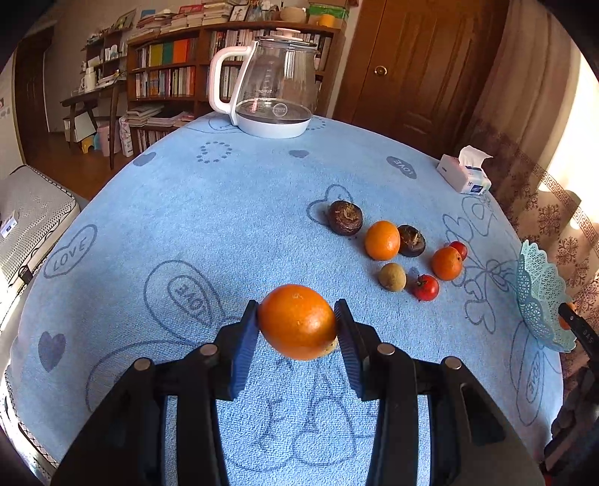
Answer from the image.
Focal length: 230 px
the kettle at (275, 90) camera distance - 324 millimetres.
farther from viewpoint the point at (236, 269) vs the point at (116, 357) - The point at (236, 269).
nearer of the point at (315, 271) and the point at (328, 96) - The point at (315, 271).
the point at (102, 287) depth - 140 millimetres.
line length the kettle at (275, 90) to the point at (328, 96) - 1020 millimetres.
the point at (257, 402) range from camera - 124 millimetres.
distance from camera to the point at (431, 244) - 265 millimetres.
